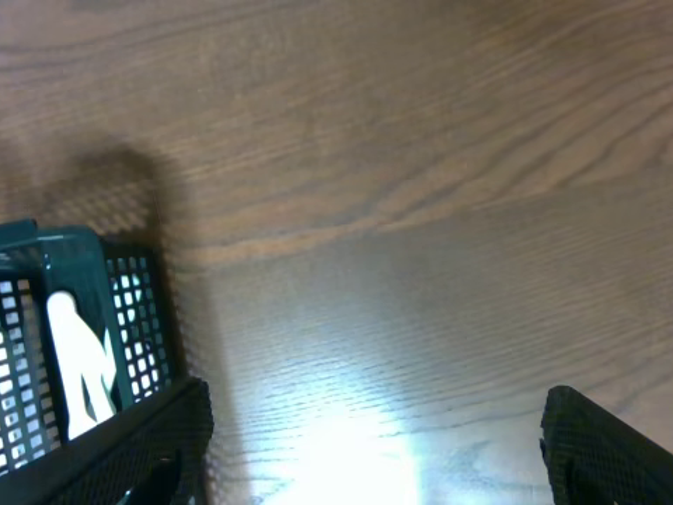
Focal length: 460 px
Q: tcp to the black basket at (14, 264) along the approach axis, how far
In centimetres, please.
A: About 23.9 cm.
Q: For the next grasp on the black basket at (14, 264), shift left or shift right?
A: Left.
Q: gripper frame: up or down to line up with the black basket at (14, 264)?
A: Down.
